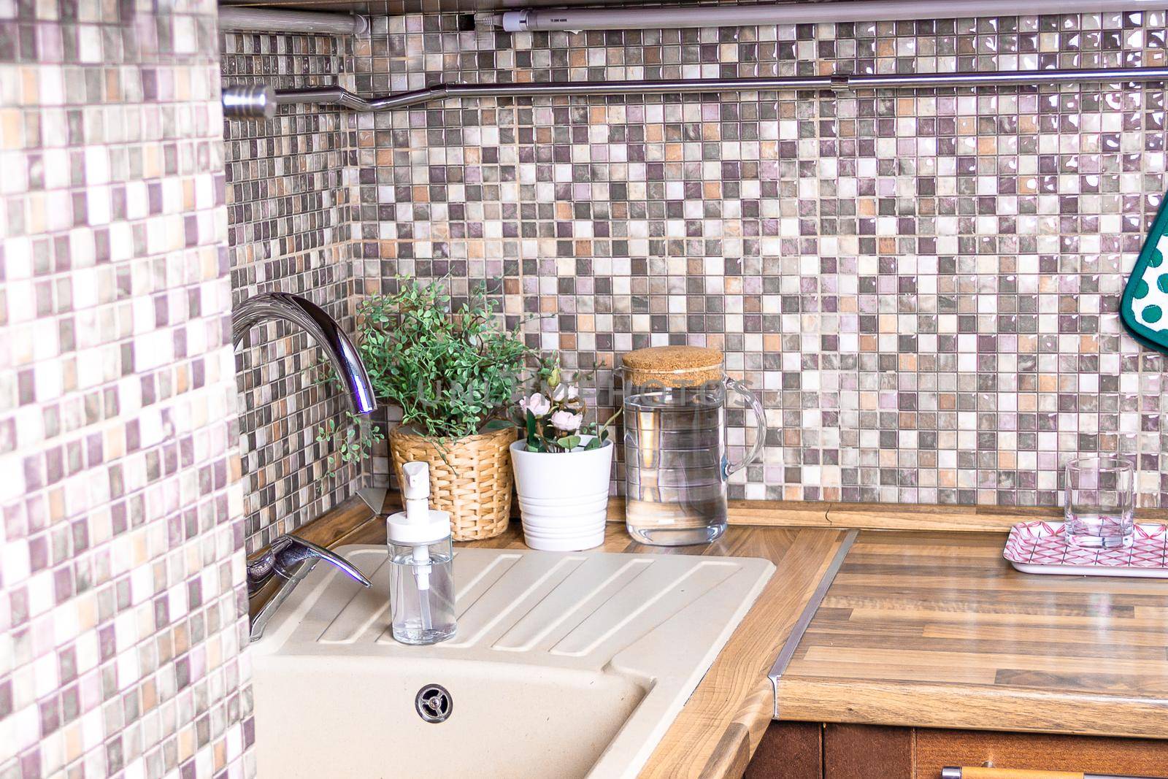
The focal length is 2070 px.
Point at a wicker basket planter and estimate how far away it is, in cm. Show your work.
Location: (464, 478)
Edge pixels: (395, 428), (509, 514)
Size in pixels = sqrt((509 - 395)^2 + (514 - 428)^2) = 143 px
True size ≈ 16.5 cm
Distance = focal length * true size / size in pixels = 2070 * 16.5 / 143 = 238.8 cm
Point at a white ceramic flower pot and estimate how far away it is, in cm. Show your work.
Location: (562, 496)
Edge pixels: (555, 453), (571, 550)
Size in pixels = sqrt((571 - 555)^2 + (550 - 453)^2) = 98 px
True size ≈ 11.1 cm
Distance = focal length * true size / size in pixels = 2070 * 11.1 / 98 = 234.5 cm
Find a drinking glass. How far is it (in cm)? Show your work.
Location: (1101, 502)
Edge pixels: (1099, 457), (1101, 548)
Size in pixels = sqrt((1101 - 1099)^2 + (548 - 457)^2) = 91 px
True size ≈ 9.9 cm
Distance = focal length * true size / size in pixels = 2070 * 9.9 / 91 = 225.2 cm
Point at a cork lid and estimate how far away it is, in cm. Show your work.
Location: (673, 366)
Edge pixels: (625, 366), (721, 364)
Size in pixels = sqrt((721 - 625)^2 + (366 - 364)^2) = 96 px
True size ≈ 10.8 cm
Distance = focal length * true size / size in pixels = 2070 * 10.8 / 96 = 232.9 cm
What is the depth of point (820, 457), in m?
2.43
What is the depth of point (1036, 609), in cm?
210.0
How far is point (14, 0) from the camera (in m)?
1.42
